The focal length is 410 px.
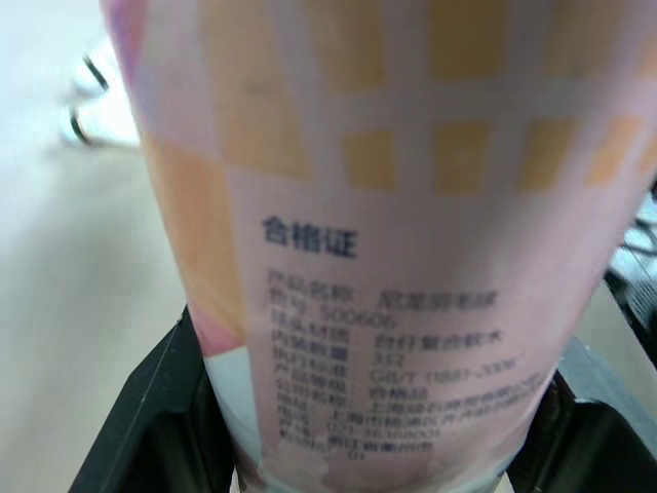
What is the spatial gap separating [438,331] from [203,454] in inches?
1.65

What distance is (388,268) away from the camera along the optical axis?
0.146ft

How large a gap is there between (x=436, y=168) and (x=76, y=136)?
1.106 feet

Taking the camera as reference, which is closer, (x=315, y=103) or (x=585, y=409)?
(x=315, y=103)

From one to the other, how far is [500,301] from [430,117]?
2.4 cm

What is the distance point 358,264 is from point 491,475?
4.4 cm

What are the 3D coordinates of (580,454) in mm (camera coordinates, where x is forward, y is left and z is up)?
(61, -39, -32)

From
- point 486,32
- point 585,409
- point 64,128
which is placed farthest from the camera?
point 64,128

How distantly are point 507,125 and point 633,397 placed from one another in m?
0.050

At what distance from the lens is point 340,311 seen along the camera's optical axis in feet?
0.156

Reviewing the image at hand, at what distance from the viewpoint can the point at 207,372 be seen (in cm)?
6.3

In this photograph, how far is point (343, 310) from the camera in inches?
1.87

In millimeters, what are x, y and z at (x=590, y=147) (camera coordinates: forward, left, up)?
(41, -27, 10)

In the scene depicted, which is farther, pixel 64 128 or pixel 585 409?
pixel 64 128

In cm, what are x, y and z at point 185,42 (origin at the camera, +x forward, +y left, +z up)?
(4.1, 1.5, 2.1)

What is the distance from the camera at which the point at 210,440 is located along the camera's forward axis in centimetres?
6.3

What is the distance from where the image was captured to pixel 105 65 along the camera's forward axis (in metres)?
0.340

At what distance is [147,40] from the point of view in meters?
0.043

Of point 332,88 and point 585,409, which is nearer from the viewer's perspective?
point 332,88

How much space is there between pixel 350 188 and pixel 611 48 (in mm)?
28

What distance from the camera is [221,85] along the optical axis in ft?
0.134

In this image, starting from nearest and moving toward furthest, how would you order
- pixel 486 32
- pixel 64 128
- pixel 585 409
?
pixel 486 32, pixel 585 409, pixel 64 128

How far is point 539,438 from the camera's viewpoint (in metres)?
0.063
